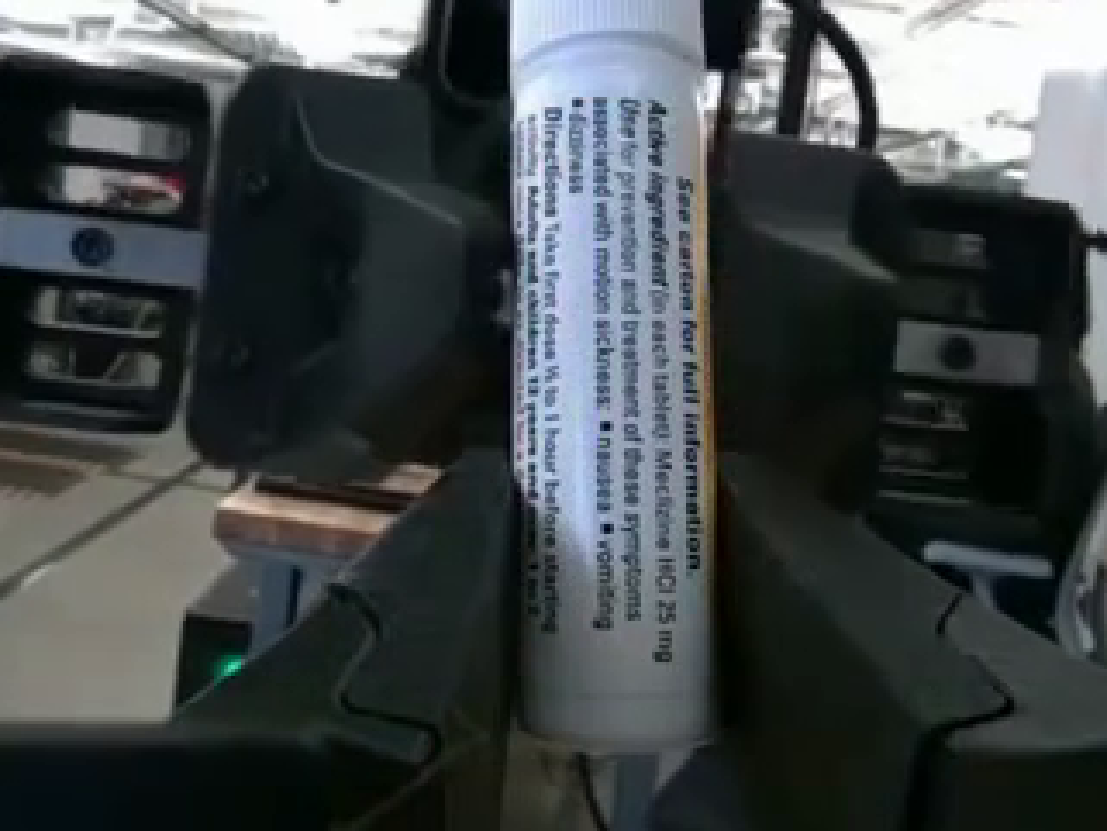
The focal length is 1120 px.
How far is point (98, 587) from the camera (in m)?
3.535
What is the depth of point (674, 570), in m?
0.095
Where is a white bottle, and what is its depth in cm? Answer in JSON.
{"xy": [608, 339], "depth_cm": 9.8}
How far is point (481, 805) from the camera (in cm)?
7.6
